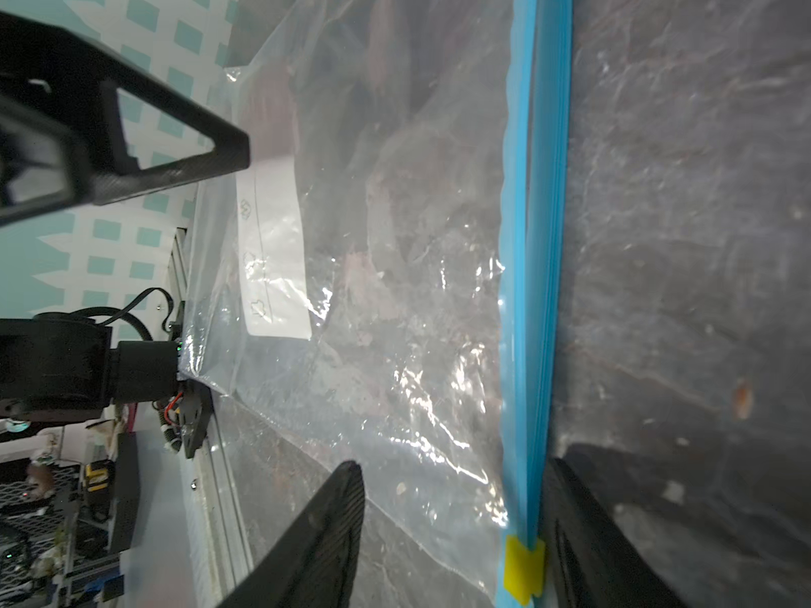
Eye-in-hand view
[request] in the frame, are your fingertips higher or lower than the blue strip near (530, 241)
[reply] The fingertips are lower in the frame.
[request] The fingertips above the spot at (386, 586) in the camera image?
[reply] Yes.
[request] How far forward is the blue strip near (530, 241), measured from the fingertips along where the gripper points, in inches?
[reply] Estimated 1.5 in.
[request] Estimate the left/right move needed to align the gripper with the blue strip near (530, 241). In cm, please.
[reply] It's 2.5 cm to the right.
